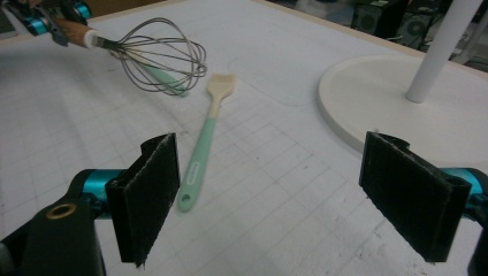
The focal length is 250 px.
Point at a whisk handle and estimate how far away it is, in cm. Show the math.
Location: (79, 33)
Opposite edges: (72, 43), (78, 23)
Apparent size = sqrt((78 - 72)^2 + (43 - 23)^2) = 21 px
Real size ≈ 2.2 cm
Depth = focal length * real size / apparent size = 250 * 2.2 / 21 = 26.2 cm
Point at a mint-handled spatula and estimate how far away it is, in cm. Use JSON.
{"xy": [219, 89], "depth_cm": 30.5}
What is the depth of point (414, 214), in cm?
7.4
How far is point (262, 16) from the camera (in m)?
0.504
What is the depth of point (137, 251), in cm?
6.8
